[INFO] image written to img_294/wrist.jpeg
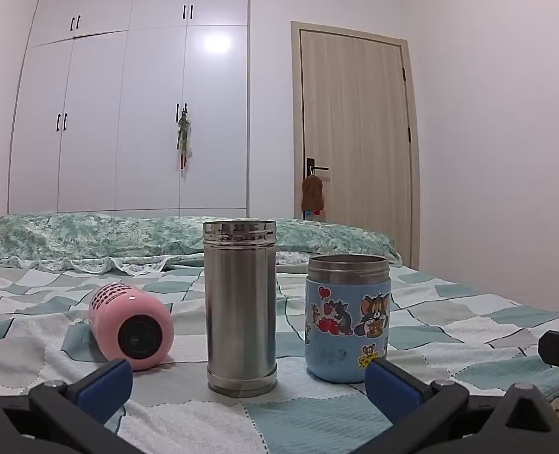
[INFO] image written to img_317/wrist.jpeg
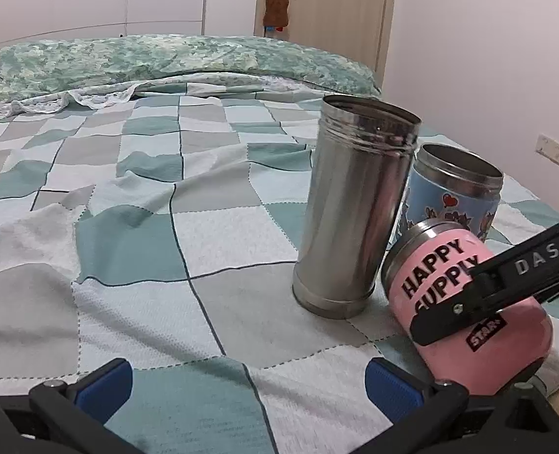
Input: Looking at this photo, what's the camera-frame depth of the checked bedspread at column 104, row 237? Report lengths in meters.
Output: 0.3
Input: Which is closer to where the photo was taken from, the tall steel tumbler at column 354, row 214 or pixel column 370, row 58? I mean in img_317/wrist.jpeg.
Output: tall steel tumbler at column 354, row 214
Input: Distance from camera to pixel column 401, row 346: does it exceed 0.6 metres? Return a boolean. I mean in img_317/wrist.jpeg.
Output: false
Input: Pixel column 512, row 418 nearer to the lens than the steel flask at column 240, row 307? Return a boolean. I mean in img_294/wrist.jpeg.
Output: true
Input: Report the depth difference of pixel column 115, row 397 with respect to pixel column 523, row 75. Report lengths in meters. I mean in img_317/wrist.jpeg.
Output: -1.3
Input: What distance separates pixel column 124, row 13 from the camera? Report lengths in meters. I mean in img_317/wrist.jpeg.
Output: 1.7
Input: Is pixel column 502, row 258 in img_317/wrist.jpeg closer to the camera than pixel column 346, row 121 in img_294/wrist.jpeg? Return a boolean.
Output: true
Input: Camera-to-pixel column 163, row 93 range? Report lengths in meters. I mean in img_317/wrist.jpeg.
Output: 0.9
